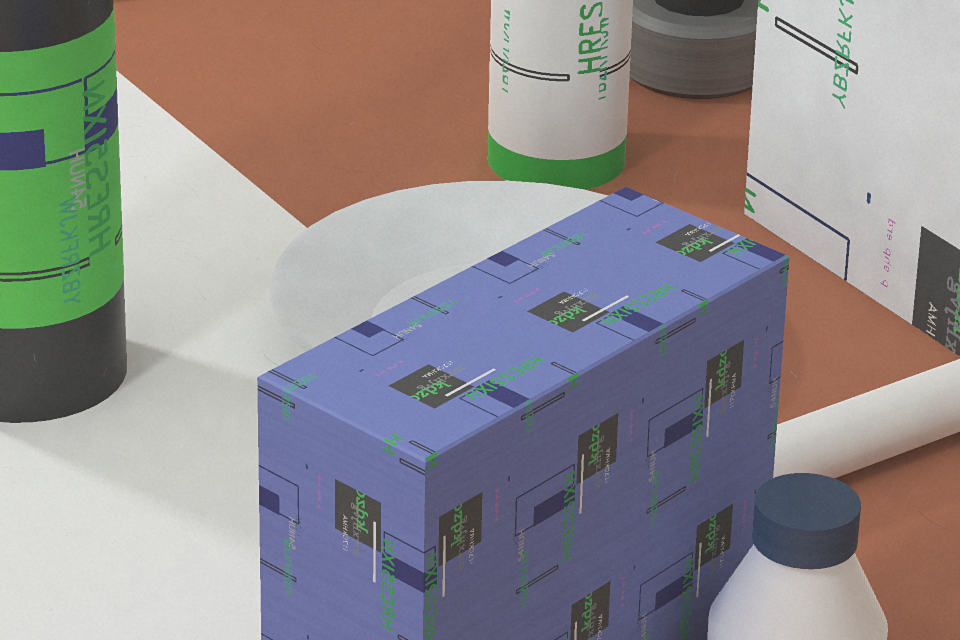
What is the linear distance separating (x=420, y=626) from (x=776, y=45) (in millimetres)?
501

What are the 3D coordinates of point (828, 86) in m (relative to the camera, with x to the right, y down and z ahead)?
(0.136, -0.091, 1.323)

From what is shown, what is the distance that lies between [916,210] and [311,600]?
1.443 ft

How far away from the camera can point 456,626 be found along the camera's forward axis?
2.995 feet

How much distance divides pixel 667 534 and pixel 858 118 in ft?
1.226

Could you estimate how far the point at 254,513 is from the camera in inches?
47.01

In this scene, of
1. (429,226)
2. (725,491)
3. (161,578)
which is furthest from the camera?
(429,226)

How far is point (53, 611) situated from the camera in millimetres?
1140

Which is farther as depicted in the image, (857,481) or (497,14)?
(497,14)

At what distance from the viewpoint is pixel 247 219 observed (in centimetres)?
138.3

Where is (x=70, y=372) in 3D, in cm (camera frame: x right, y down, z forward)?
(-15.0, 1.9, 124.0)

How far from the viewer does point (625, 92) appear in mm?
1408

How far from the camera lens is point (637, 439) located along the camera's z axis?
0.948 meters

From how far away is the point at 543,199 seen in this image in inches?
53.75

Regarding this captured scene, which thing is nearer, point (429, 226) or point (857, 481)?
point (857, 481)

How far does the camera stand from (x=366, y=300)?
1.315m

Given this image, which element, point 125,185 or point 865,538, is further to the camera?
point 125,185

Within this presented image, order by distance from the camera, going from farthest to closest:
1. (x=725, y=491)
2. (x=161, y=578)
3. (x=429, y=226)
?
(x=429, y=226) > (x=161, y=578) > (x=725, y=491)

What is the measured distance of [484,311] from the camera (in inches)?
37.10

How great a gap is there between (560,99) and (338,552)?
50.3cm

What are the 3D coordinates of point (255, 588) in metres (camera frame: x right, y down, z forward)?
(-0.076, 0.091, 1.154)

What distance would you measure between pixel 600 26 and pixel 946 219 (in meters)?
0.178

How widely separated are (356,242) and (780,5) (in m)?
0.191
